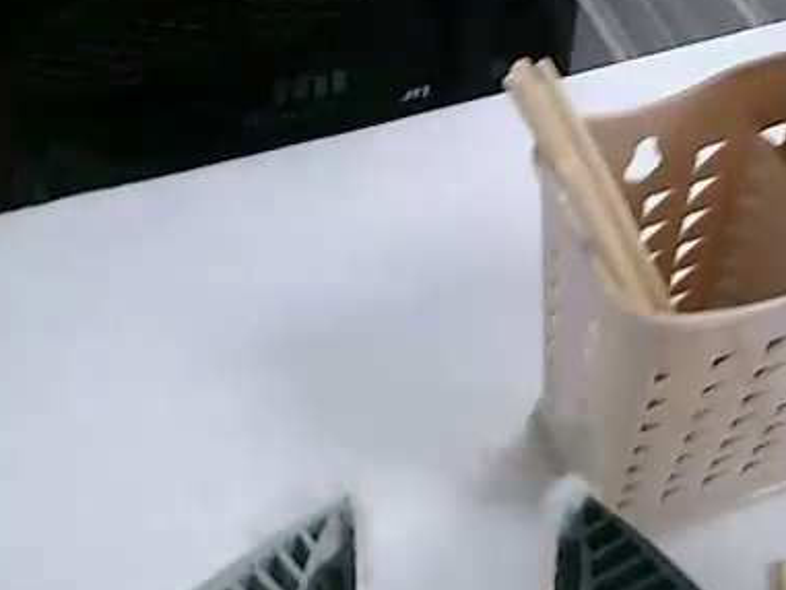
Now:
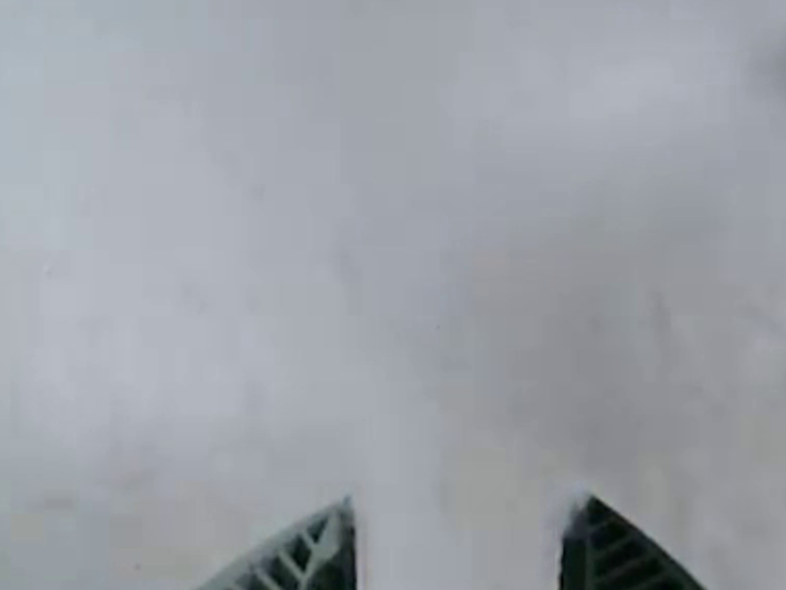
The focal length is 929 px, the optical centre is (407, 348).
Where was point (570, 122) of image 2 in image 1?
hidden
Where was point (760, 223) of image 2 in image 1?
out of view
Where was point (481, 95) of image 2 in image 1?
hidden
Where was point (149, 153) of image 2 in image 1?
out of view
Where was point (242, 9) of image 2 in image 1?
[120, 528]
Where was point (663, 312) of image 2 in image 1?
out of view
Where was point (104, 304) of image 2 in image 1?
out of view
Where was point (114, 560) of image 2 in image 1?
out of view
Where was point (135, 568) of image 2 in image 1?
out of view
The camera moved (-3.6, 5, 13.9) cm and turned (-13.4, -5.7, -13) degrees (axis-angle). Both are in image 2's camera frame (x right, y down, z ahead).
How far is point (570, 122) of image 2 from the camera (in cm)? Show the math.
Same point in image 1: hidden, so can't triangulate
Estimated depth ≈ 22.7 cm
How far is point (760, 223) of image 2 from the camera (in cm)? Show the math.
Same point in image 1: out of view, so can't triangulate
Estimated depth ≈ 21.4 cm
